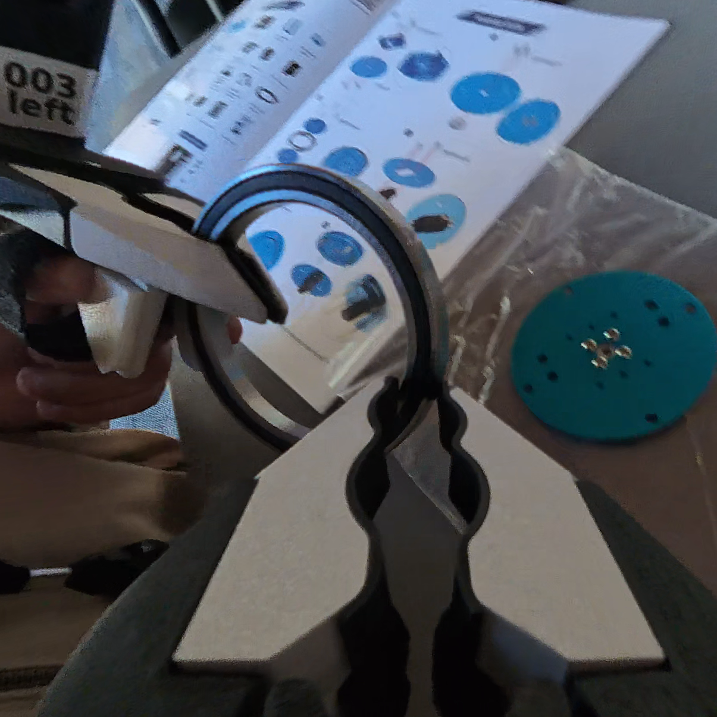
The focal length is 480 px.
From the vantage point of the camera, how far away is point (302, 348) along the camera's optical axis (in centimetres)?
28.3

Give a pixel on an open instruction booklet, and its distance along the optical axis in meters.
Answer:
(410,70), 0.364 meters

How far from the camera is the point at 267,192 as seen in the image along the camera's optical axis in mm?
151

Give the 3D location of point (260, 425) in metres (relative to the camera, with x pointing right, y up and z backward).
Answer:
(-0.033, -0.026, -0.176)

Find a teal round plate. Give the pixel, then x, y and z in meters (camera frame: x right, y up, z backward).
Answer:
(614, 354), at (0.108, 0.000, -0.189)

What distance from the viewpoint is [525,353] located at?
210 mm

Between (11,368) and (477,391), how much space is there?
20.5cm

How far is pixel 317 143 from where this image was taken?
371 mm

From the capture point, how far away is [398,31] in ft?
1.281

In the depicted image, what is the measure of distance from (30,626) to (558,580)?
0.228m

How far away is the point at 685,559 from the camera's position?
14.3 cm

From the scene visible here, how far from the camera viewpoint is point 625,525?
75 millimetres

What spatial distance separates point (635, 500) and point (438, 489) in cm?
7.9

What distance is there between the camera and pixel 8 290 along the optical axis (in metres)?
0.181

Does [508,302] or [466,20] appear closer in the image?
[508,302]

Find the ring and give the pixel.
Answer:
(413, 262)

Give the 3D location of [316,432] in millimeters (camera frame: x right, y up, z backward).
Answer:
(-9, -19, -111)

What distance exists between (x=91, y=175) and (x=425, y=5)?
0.968 feet
